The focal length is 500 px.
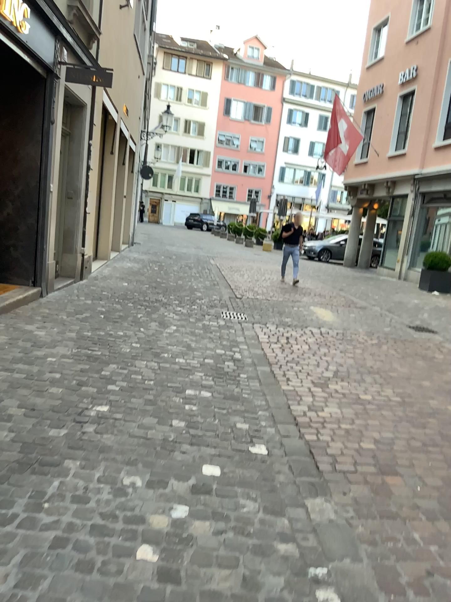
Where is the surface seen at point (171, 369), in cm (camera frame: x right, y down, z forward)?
(-44, 62, 418)

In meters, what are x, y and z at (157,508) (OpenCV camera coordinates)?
(-0.30, 0.94, 2.20)

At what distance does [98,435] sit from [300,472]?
114cm

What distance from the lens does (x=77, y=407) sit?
123 inches

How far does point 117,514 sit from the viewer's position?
82.7 inches

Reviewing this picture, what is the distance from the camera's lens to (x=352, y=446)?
123 inches

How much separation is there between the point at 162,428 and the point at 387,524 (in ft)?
4.50

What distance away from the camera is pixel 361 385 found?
171 inches

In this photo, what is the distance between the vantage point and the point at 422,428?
11.0 ft

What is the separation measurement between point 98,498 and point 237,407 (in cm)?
155

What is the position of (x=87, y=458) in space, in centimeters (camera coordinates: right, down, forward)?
(-69, 83, 252)

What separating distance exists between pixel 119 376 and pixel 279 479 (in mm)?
1629

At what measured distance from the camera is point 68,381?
3.53 metres

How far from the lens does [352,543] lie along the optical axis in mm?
2127

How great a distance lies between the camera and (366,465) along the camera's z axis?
288 centimetres

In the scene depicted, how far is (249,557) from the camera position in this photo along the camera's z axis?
6.47 feet

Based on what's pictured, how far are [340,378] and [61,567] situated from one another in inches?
127
